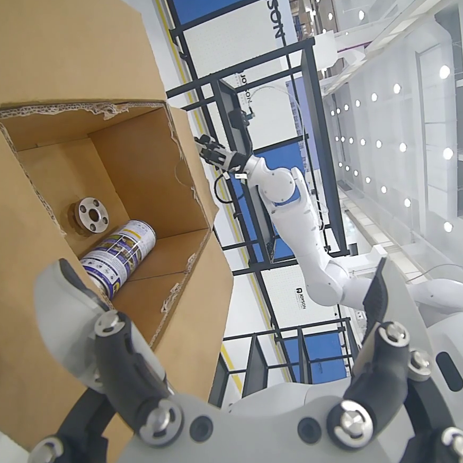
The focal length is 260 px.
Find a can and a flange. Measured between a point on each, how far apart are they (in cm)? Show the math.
Can: at (118, 255), depth ≈ 36.5 cm
Flange: at (90, 213), depth ≈ 38.2 cm
Offset in the image plane ≈ 8.4 cm
Depth offset = 38.2 - 36.5 = 1.7 cm
Distance = √(offset in the image plane² + depth offset²) = √(8.4² + 1.7²) = 8.6 cm
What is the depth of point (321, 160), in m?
1.002
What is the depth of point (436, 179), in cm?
455.1
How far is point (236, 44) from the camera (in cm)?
258.5
